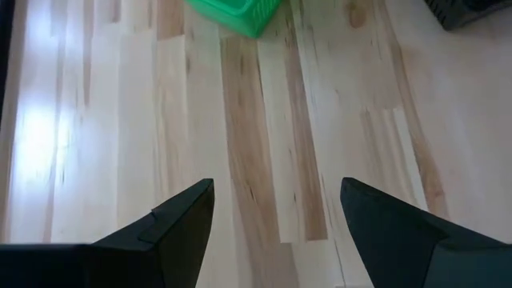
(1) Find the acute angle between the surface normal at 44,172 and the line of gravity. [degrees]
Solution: 0 deg
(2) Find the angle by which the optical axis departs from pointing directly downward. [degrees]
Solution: 17 deg
